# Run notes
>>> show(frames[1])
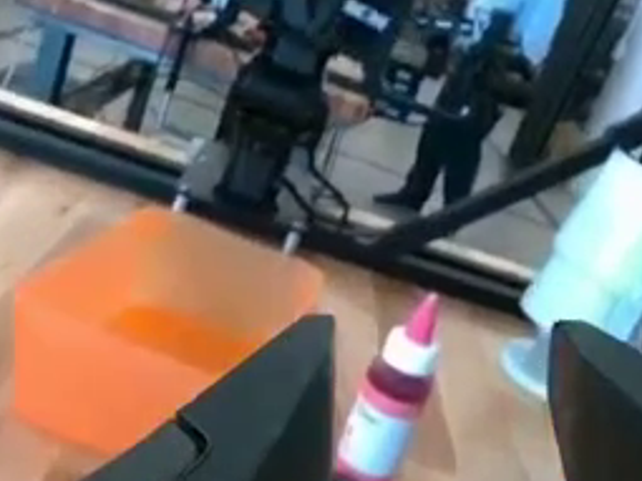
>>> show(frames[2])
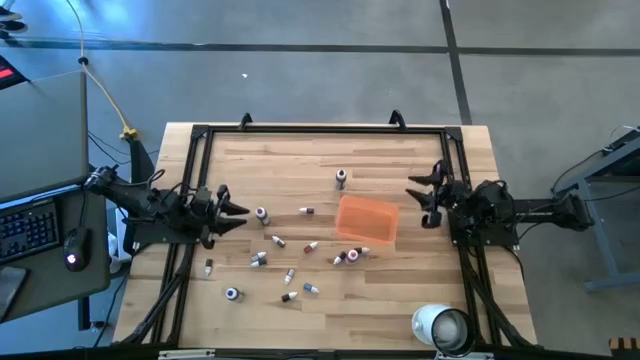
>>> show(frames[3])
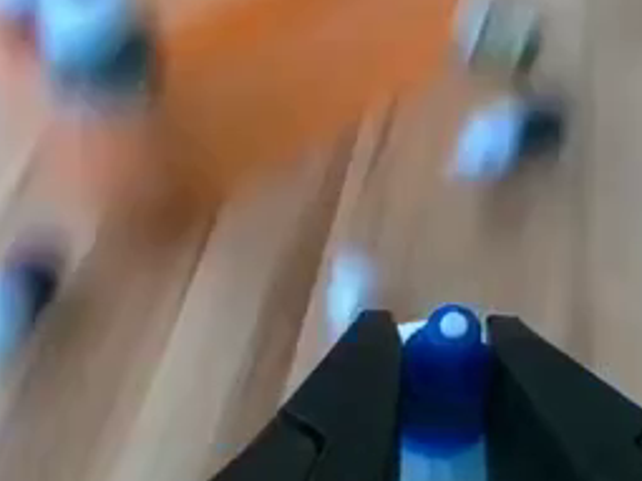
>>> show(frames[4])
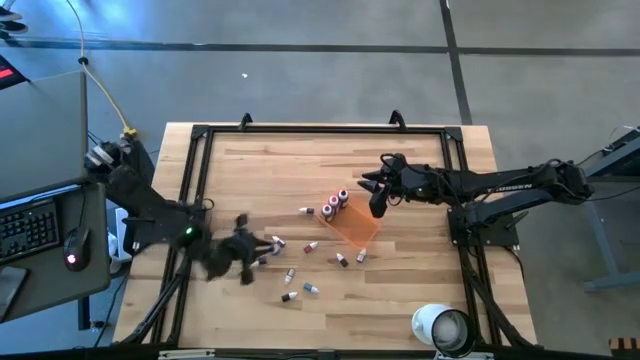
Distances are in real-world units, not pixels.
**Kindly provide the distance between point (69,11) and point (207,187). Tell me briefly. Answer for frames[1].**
Roughly 1133 mm in a straight line.

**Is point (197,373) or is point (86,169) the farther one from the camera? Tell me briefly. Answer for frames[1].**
Point (86,169) is more distant.

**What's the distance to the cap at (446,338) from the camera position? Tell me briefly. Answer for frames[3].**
Around 100 mm.

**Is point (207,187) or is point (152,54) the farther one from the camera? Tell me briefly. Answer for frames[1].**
Looks like point (152,54).

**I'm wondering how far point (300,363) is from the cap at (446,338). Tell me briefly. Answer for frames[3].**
That's roughly 185 mm.

